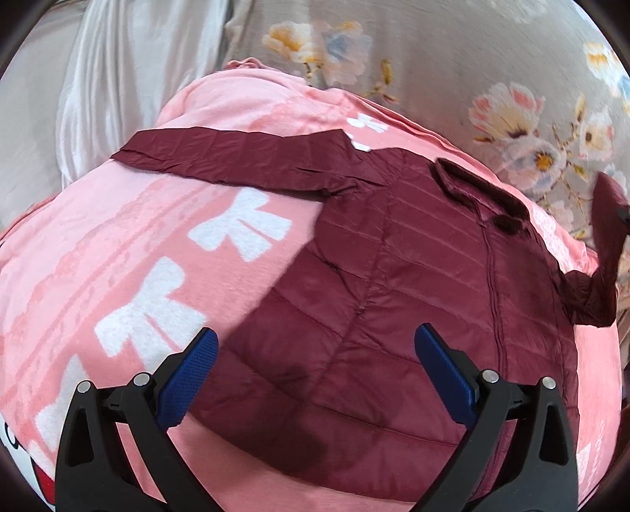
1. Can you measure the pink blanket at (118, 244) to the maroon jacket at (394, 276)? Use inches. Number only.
12.2
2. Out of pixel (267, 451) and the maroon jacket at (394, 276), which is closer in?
pixel (267, 451)
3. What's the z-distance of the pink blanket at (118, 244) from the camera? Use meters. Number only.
0.210
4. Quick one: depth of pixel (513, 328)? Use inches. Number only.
8.3
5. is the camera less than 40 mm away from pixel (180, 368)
No.
